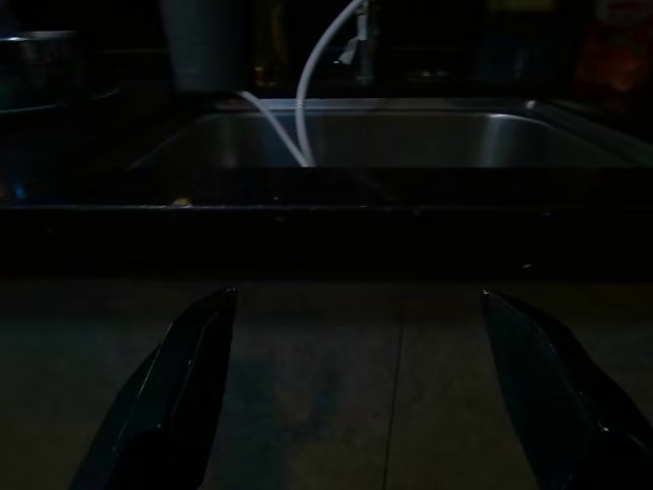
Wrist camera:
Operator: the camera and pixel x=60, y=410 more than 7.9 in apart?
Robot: yes
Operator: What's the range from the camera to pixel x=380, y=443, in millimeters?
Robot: 355 mm
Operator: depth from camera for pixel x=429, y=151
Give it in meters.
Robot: 0.659 m
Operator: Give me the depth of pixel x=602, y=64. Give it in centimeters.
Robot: 57.7 cm
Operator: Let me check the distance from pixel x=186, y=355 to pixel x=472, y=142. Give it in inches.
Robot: 25.4 in
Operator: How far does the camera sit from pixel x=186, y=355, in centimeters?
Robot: 7.8 cm
